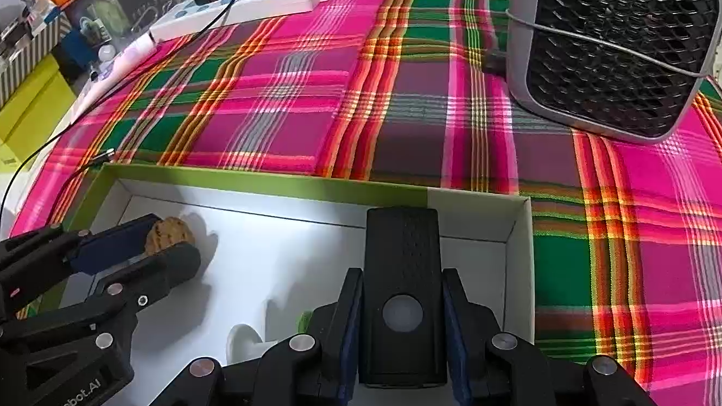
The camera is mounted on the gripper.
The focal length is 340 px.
If the round button at (401, 311) were moved slightly leftward in the frame, would it get farther from the grey heater at (616, 10) in the image?
Yes.
In OpenGL-style texture coordinates with v = 0 at the bottom of the image, which has the smaller v, the round button at (401, 311) or the grey heater at (616, 10)?
The round button.
If the grey heater at (616, 10) and the round button at (401, 311) traded places, would the grey heater at (616, 10) end up to the right or left of the round button at (401, 311)?
Left.
